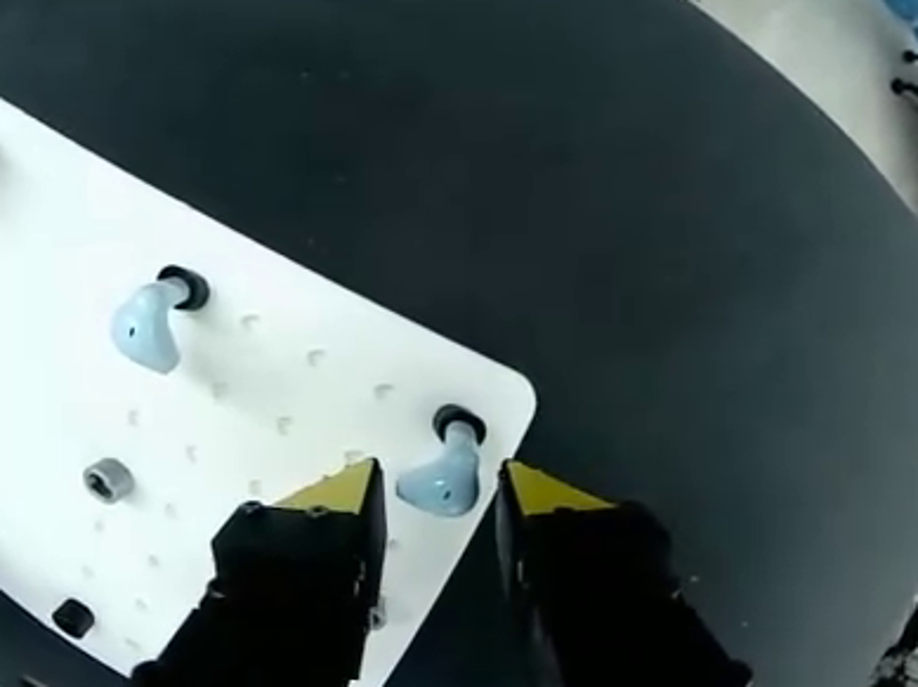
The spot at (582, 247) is 0.0 cm above the tabletop.
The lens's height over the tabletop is 13.9 cm.
